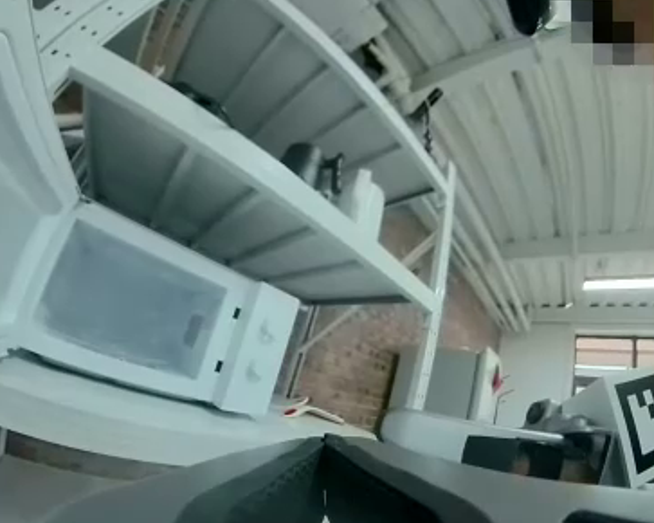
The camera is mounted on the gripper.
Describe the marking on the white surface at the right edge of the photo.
It has a black-and-white square pattern that looks like a printed fiducial marker.
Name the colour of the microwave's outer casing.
The microwave's casing is white.
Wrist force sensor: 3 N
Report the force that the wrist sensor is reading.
The wrist force sensor reads 3 N.
What depth would a depth sensor at the camera report for the microwave at (161, 311)?
The microwave at (161, 311) is at a depth of 61.9 centimetres.
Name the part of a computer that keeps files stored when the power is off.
The storage drive, such as an SSD or hard disk.
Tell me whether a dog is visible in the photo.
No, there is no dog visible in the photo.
Between point (141, 74) and point (226, 220), which is at greater depth?
Seen from the camera, of point (141, 74) and point (226, 220) the further one is point (226, 220).
What distance is point (352, 370) from the camera at?
By my estimate, point (352, 370) is 146.9 centimetres from the camera.
